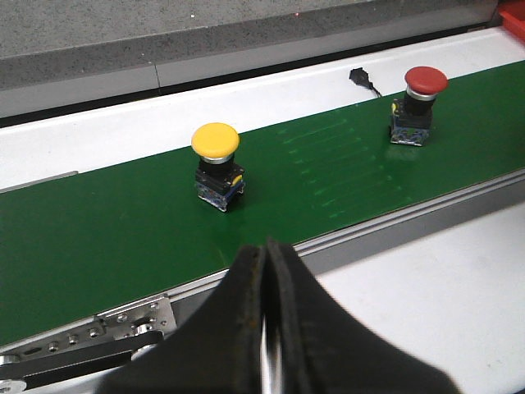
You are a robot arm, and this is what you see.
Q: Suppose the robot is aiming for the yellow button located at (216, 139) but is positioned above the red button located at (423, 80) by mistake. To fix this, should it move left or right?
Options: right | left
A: left
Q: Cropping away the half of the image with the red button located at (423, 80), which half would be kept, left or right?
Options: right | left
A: left
